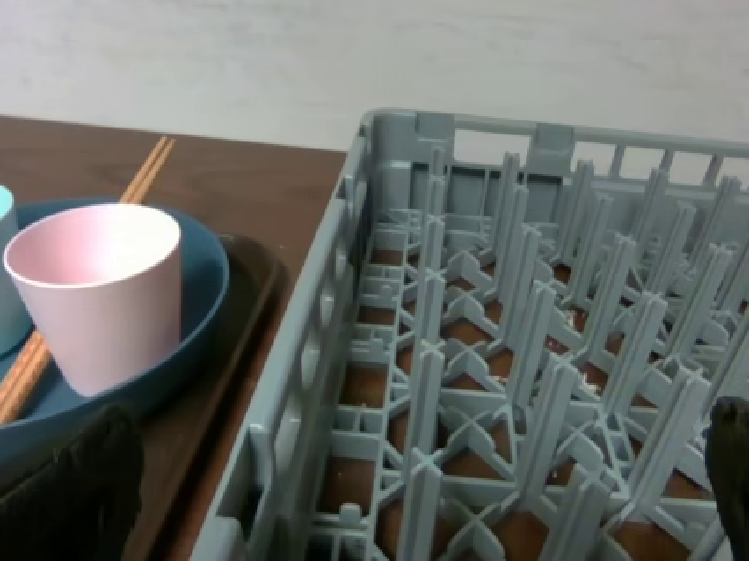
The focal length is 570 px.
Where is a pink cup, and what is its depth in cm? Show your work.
Position in the image: (94, 261)
Edges: (72, 209), (153, 364)
Apparent size = sqrt((153 - 72)**2 + (364 - 209)**2) = 175 px
Physical size ~ 9.2 cm
Depth = focal length * physical size / apparent size = 570 * 9.2 / 175 = 30.0 cm
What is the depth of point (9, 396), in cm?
27.8
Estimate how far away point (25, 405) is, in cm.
29.0
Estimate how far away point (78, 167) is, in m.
0.538
